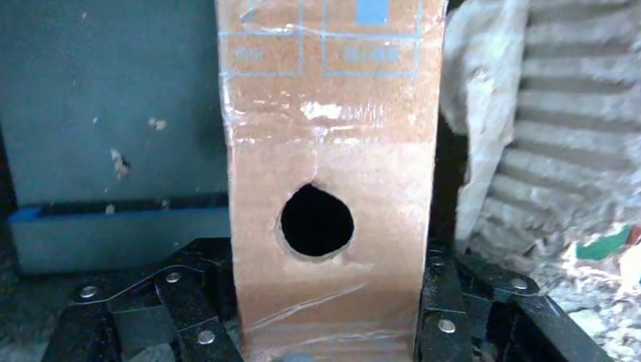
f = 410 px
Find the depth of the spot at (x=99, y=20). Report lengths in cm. 21.7 centimeters
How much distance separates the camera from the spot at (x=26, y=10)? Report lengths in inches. 8.3 inches
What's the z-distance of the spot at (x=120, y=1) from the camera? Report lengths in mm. 217 millimeters
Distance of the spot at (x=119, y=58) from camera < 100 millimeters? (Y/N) N
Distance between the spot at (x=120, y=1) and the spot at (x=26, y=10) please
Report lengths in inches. 1.9 inches
